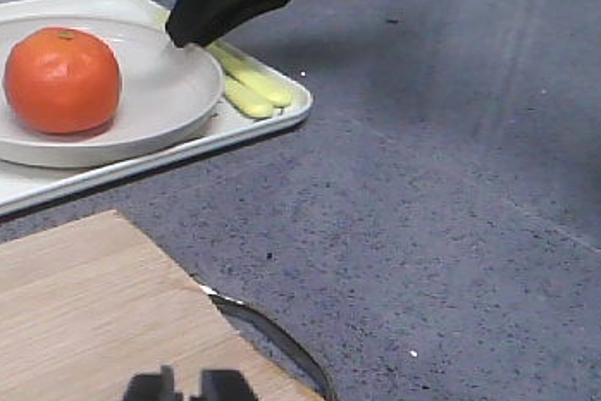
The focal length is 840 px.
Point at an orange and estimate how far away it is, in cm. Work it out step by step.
Pixel: (64, 81)
Endpoints: (4, 80), (121, 80)
Size in the image = 121 - 4 = 117 px
Real size ≈ 6.9 cm
Depth = focal length * real size / size in the image = 840 * 6.9 / 117 = 49.5 cm
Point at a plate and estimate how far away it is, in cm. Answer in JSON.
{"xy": [171, 93], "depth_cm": 58.7}
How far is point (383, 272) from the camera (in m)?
0.43
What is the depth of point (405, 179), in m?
0.51
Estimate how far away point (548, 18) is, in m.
0.77
